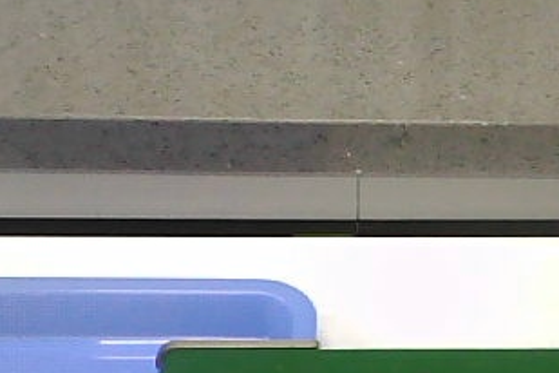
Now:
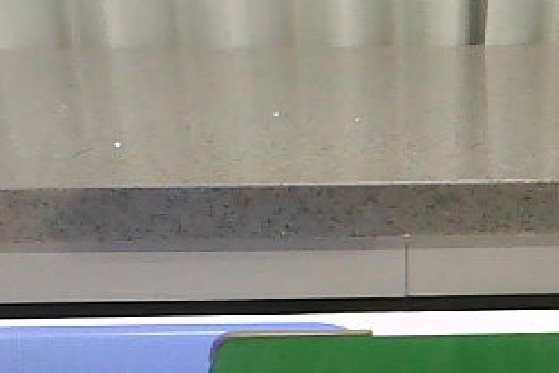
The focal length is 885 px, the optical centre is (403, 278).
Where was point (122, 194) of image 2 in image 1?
[53, 125]
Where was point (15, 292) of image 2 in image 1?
out of view
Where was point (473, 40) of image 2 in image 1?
out of view
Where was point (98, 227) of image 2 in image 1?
[31, 154]
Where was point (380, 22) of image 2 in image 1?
out of view
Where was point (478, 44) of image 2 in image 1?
out of view
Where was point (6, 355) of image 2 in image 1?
out of view
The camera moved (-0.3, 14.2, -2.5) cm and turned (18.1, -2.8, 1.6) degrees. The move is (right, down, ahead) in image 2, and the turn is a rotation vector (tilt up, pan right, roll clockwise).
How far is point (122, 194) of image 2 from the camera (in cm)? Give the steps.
Match in image 1: (53, 125)
Lens distortion: small
Without the rotation = (53, 125) rotated by (-18.1, 2.8, -1.6) degrees = (103, 416)
Shift in y = 416 - 194 = 222 px
Pixels from centre = 416 - 278 = 138 px
Depth = (focal length * move down - pixels from centre * move ahead) / shift = (885 * 14.2 - 138 * (-2.5)) / 222 = (12567 - (-345)) / 222 = 12912 / 222 = 58.2 cm
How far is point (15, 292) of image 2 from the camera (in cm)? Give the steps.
Match in image 1: out of view, so can't triangulate
Depth by eye ≈ 62.0 cm
